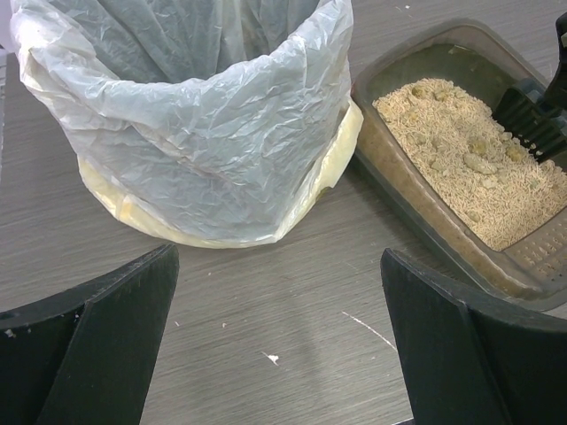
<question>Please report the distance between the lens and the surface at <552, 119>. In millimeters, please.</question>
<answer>around 390 mm</answer>
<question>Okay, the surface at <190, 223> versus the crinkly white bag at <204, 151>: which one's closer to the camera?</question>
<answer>the crinkly white bag at <204, 151></answer>
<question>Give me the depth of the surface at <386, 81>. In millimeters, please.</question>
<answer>around 503 mm</answer>
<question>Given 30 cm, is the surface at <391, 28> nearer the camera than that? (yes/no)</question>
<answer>no</answer>
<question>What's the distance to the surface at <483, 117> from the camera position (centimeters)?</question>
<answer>around 49.3 cm</answer>
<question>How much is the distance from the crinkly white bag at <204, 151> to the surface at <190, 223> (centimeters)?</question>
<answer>around 12.5 cm</answer>
